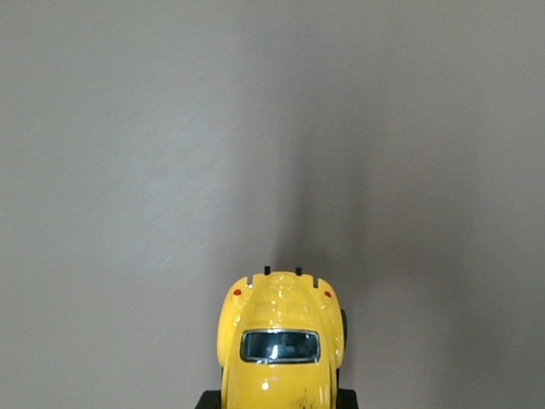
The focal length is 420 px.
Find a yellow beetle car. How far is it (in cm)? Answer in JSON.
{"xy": [282, 325], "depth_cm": 14.3}
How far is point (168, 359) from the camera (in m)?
0.253
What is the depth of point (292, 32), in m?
0.230
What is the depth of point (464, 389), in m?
0.273
